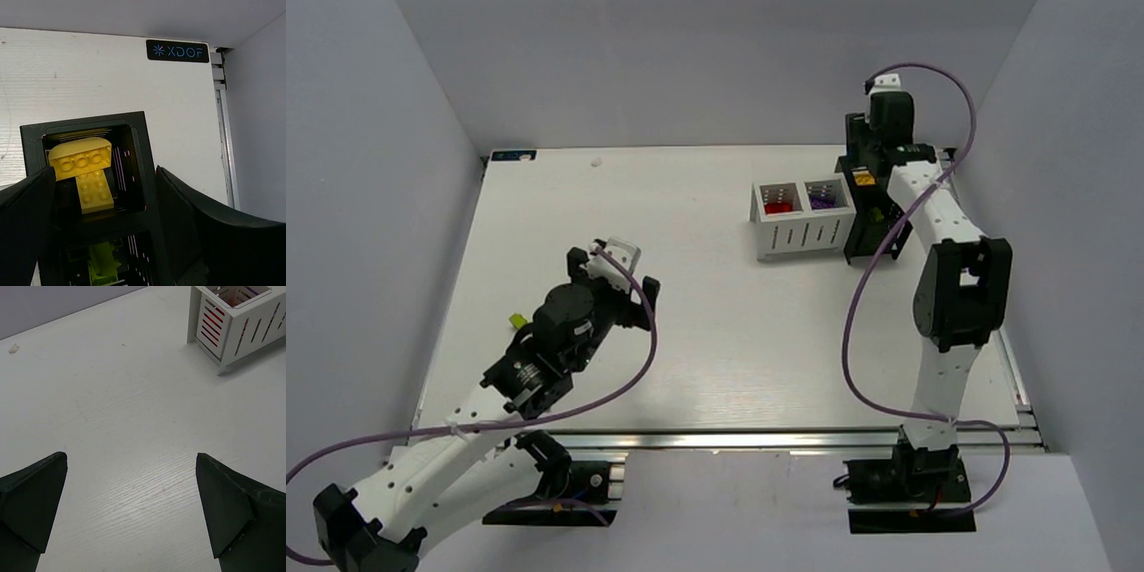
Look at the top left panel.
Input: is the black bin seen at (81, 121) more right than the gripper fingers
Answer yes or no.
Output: no
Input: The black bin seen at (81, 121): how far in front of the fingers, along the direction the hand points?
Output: The black bin seen at (81, 121): 0.058 m.
